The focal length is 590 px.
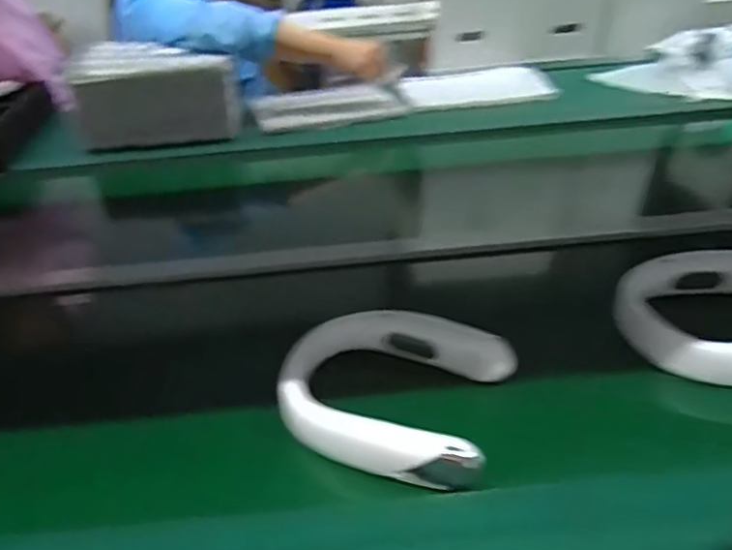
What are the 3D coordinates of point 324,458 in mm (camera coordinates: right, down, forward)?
(-41, 175, 539)

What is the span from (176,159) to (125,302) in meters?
0.647

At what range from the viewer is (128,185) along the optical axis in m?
1.252

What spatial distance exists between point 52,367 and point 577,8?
1.688 meters

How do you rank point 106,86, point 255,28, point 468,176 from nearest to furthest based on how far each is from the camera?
1. point 106,86
2. point 255,28
3. point 468,176

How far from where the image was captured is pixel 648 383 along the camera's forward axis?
26.52 inches

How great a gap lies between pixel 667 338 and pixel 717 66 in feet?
3.391

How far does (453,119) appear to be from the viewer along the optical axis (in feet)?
4.389

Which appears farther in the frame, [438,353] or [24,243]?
[24,243]

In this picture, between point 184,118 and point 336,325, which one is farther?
point 184,118

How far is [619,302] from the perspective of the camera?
2.350 feet

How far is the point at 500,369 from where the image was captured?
0.605 m

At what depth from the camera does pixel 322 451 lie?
0.540 meters

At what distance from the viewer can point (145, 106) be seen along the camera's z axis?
1.187m

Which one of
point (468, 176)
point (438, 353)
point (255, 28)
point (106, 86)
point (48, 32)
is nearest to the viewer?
point (438, 353)

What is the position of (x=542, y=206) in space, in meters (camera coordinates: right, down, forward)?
(0.492, -0.179, 1.822)

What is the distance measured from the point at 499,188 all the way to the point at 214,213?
89.1cm

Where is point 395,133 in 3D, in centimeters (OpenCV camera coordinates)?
(5.1, -29.2, 133.8)

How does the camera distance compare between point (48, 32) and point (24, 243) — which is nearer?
point (24, 243)

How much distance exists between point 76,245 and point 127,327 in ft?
1.186

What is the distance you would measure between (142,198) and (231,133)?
0.796 ft

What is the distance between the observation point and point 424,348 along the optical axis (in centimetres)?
62.5

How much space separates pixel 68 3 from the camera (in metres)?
1.565
